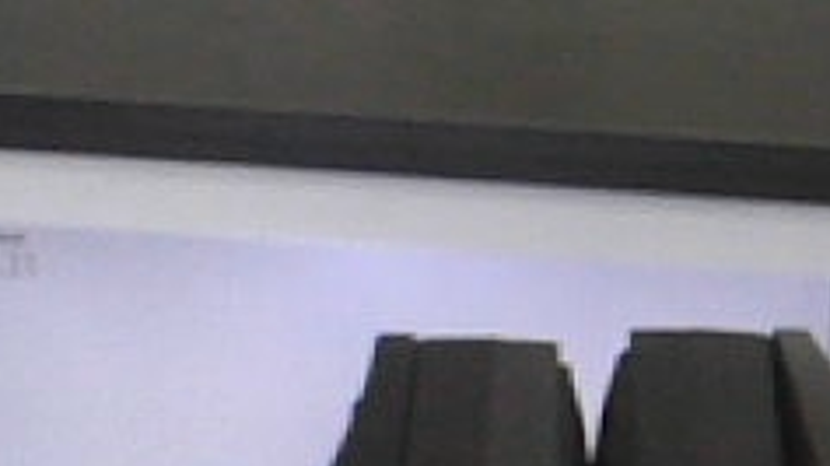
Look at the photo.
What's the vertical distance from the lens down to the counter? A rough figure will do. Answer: Around 27 centimetres.
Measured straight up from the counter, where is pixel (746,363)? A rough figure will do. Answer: Around 20 centimetres.
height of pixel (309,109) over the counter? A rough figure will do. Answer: Around 0 centimetres.
